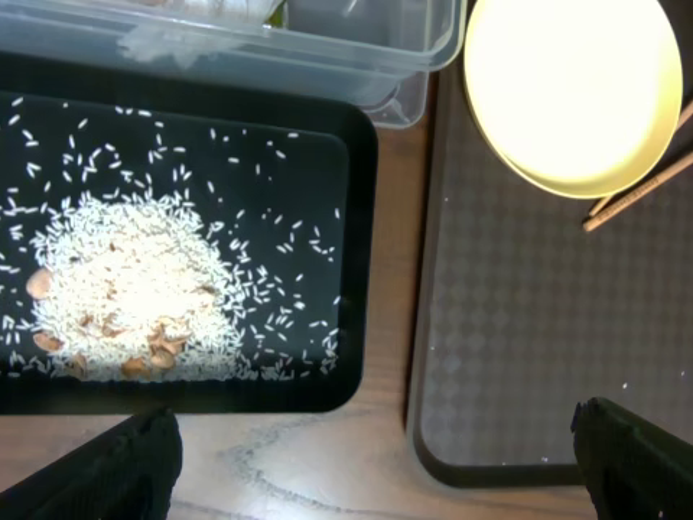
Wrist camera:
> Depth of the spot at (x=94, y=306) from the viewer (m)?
0.292 m.
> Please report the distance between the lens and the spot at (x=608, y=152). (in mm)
356 mm.
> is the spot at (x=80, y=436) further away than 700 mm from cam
Nope.
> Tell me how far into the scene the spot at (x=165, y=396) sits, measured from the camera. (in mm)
293 mm.
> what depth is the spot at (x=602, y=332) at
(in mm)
360 mm.
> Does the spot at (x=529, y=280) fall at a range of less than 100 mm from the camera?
Nope.
